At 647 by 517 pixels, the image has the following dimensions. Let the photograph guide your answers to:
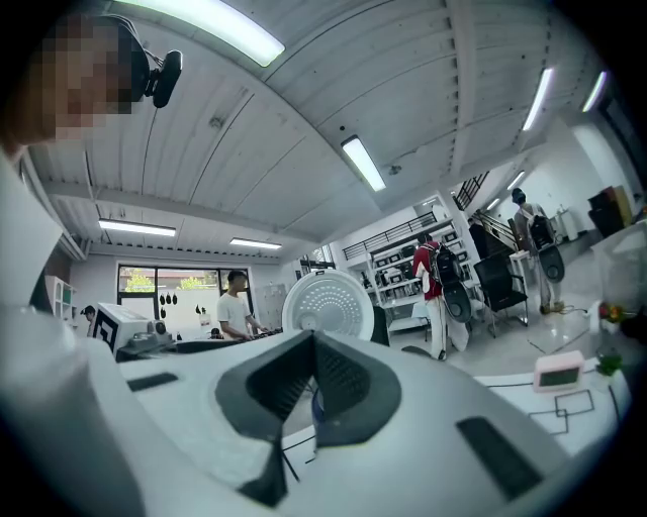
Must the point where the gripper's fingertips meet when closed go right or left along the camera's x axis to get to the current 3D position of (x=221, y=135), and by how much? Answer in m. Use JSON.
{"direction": "left", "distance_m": 0.949}

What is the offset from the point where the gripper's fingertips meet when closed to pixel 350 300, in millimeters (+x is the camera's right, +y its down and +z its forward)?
(112, 70, 333)

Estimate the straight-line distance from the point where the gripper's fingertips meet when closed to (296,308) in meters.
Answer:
0.290

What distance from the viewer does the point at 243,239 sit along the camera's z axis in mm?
2845

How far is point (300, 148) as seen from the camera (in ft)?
5.316

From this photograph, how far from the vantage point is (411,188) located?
9.612 ft

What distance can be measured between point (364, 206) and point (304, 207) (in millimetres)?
1424

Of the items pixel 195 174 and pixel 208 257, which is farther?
pixel 208 257

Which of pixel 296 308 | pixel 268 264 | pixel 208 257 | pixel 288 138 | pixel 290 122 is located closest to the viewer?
pixel 296 308

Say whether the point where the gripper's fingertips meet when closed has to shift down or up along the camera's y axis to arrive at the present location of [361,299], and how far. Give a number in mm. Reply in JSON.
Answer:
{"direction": "down", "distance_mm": 69}

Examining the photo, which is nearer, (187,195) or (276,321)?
(187,195)

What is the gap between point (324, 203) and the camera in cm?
288.7

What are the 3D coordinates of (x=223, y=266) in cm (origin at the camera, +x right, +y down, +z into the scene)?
(-265.4, 20.6, 407.7)

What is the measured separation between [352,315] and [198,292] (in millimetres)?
4484

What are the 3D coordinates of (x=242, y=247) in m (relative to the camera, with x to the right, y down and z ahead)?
(-1.998, -0.306, 3.956)

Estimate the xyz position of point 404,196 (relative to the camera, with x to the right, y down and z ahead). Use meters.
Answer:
(2.130, -1.490, 3.173)

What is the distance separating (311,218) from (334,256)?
2.496 metres

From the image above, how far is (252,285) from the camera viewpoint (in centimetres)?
452.2

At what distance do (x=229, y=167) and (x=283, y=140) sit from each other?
2.393 ft

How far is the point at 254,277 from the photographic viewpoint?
15.129ft

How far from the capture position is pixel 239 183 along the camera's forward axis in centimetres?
187.0

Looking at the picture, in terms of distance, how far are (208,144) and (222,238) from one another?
2.351 m

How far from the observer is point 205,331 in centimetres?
292.5

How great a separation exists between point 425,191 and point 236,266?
545.5cm

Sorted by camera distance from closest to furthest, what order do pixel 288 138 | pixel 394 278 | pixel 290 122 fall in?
1. pixel 290 122
2. pixel 288 138
3. pixel 394 278

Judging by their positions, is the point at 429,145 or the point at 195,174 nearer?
the point at 195,174

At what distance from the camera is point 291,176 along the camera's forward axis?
202.3 centimetres
